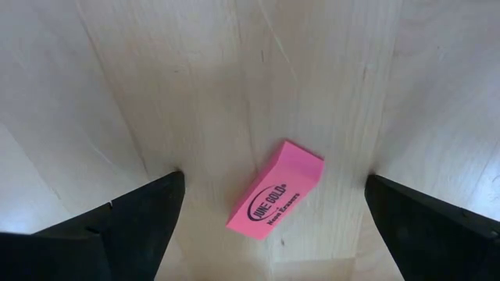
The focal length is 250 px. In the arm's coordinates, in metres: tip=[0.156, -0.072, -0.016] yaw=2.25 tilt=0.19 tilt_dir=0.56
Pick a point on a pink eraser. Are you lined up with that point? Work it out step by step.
Pink eraser: pixel (275, 197)
Where the gripper would land: (275, 187)
Offset right in the picture ≈ -0.001 m
Offset up in the picture ≈ -0.001 m
Picture right, in the arm's axes = (cos(yaw), sin(yaw)) = (cos(2.25), sin(2.25)) = (-0.628, 0.778)
Picture up, in the arm's axes = (-sin(yaw), cos(yaw)) = (-0.778, -0.628)
Move = offset right × picture right + offset up × picture up = -0.001 × (-0.628, 0.778) + (-0.001) × (-0.778, -0.628) = (0.001, 0.000) m
New position = tip + move = (0.156, -0.072) + (0.001, 0.000) = (0.157, -0.072) m
Length of the move = √(0.001² + 0.000²) = 0.001 m
Lined up (within 0.02 m)? 0.001 < 0.02, so yes
